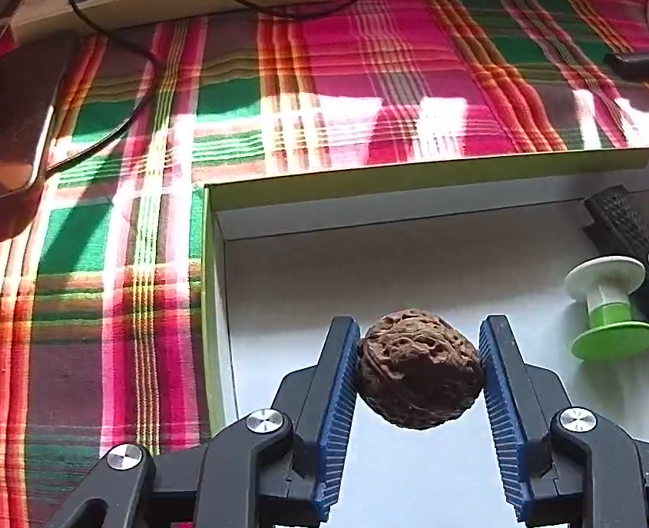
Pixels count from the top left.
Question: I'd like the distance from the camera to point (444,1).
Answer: 31.3 cm

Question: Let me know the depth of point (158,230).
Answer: 19.9 cm

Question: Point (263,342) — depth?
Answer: 17.2 cm

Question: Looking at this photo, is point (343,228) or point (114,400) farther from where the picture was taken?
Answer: Point (343,228)

